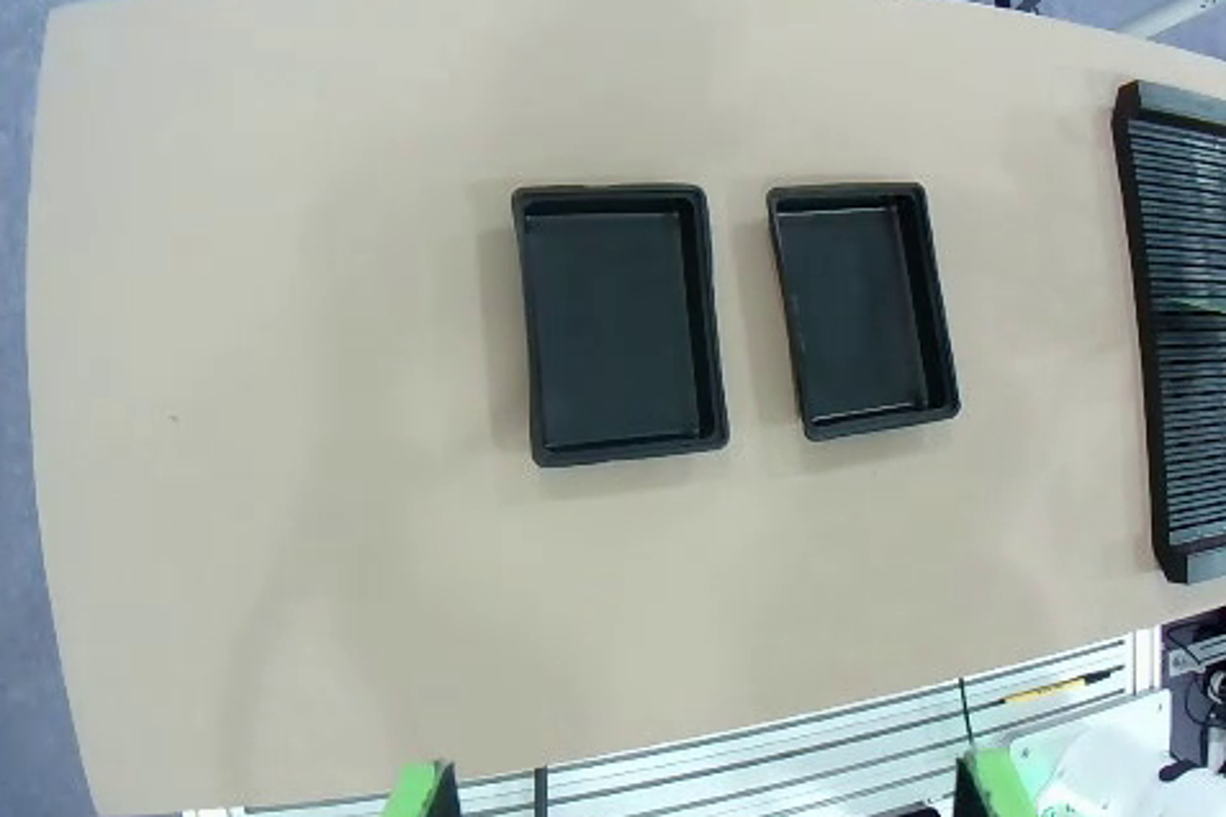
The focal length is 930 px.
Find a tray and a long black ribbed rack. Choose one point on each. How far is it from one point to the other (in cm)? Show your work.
Tray: at (618, 255), depth ≈ 64.6 cm
Long black ribbed rack: at (1206, 384), depth ≈ 81.8 cm
Offset in the image plane ≈ 56.0 cm
Depth offset = 81.8 − 64.6 = 17.2 cm
Distance = √(offset in the image plane² + depth offset²) = √(56.0² + 17.2²) = 58.6 cm
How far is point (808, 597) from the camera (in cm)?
70.7
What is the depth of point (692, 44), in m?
0.658
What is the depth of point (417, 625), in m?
0.613
